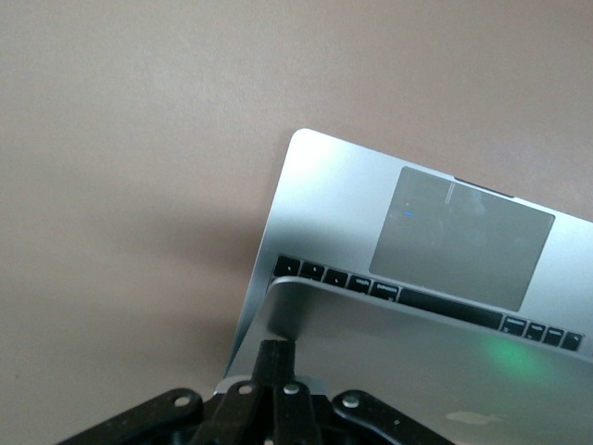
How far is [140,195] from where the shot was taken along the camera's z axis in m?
0.254

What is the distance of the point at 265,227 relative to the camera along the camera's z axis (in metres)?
0.262

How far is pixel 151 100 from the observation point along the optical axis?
9.62 inches

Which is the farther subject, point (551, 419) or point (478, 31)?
point (478, 31)

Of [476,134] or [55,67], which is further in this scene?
[476,134]

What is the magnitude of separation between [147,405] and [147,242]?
171 mm

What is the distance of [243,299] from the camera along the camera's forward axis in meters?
0.275

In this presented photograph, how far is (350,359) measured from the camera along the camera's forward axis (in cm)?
19.6

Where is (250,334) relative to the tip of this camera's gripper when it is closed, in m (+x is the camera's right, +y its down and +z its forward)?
(-0.015, -0.006, 0.022)

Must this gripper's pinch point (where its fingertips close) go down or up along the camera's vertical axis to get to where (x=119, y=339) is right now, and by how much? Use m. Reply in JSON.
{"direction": "down", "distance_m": 0.023}

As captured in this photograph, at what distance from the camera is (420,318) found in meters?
0.166

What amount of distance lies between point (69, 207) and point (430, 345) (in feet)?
0.817

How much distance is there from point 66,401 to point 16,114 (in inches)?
8.37

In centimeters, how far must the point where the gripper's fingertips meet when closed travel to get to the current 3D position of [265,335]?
2.3

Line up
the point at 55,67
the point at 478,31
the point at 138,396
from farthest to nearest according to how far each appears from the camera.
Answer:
the point at 138,396 → the point at 478,31 → the point at 55,67

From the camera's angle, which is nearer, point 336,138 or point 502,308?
point 336,138

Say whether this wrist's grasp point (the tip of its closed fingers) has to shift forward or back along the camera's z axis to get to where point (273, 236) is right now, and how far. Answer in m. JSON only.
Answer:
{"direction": "forward", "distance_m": 0.099}

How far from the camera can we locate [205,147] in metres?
0.253

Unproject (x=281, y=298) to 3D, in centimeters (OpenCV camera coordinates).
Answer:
(-0.8, 3.2, 16.3)

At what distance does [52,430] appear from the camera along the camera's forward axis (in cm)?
27.6

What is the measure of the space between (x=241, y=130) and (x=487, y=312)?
9.55 inches

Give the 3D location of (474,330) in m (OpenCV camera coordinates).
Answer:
(0.084, 0.050, 0.172)

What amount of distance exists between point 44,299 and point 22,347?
0.133ft

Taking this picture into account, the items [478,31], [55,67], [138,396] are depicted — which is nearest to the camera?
[55,67]

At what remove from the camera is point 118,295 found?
0.264m

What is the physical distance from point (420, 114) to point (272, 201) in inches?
4.99

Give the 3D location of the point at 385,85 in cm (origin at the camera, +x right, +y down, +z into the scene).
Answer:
(6.3, -10.2, 25.9)
